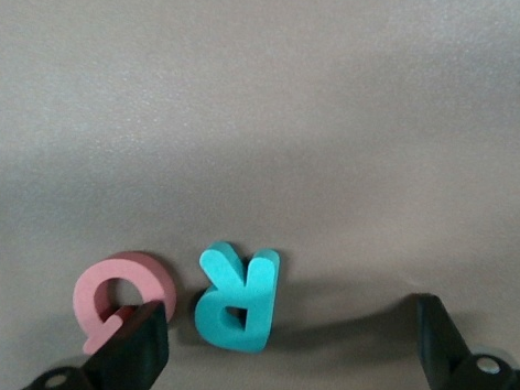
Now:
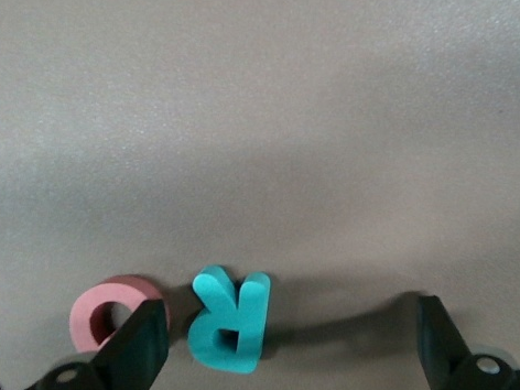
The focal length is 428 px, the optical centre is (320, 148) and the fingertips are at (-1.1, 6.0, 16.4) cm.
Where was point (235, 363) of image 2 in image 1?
[243, 341]
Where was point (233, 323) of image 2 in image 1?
[241, 300]
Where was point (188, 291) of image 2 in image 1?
[195, 267]
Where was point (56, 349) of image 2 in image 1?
[60, 327]
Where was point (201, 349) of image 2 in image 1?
[208, 327]
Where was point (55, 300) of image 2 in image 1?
[59, 276]
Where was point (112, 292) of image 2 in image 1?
[117, 268]
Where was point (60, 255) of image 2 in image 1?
[63, 230]
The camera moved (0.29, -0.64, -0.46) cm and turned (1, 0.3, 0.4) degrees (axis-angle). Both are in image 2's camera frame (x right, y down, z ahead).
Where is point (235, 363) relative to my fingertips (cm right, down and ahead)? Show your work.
In image 1: (243, 341)
Lens distortion: small
Corrected for the turn = (243, 341) rotated by (-1, -0.3, -0.4) degrees = (241, 351)
Disparity in y = 351 - 363 = -12 px
Pixels from centre = 351 - 148 = 203 px
Depth = (focal length * move down - pixels from centre * move ahead) / disparity = (428 * (-0.64) - 203 * (-0.46)) / (-12) = (-273.92 - (-93.38)) / (-12) = -180.54 / (-12) = 15.0 cm
Right of the camera ~ -3.1 cm
Down from the camera ~ 7.6 cm
Offset = (right, down, depth) - fingertips = (-3.1, 7.6, 15.0) - (-1.1, 6.0, 16.4) = (-2.0, 1.6, -1.4) cm
Between the fingers? maybe
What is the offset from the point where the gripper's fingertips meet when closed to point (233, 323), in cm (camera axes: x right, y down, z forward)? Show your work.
In image 1: (241, 300)
Lens distortion: small
Corrected for the turn = (241, 300) rotated by (-1, -0.3, -0.4) degrees = (239, 309)
Disparity in y = 309 - 323 = -14 px
Pixels from centre = 309 - 148 = 161 px
Depth = (focal length * move down - pixels from centre * move ahead) / disparity = (428 * (-0.64) - 161 * (-0.46)) / (-14) = (-273.92 - (-74.06)) / (-14) = -199.86 / (-14) = 14.3 cm
Right of the camera = (x - centre x) * depth / focal length = (233 - 320) * 14.3 / 428 = -2.9 cm
Down from the camera = (y - centre y) * depth / focal length = (323 - 148) * 14.3 / 428 = 5.8 cm
Offset = (right, down, depth) - fingertips = (-2.9, 5.8, 14.3) - (-1.1, 6.0, 16.4) = (-1.8, -0.2, -2.1) cm
Between the fingers? yes
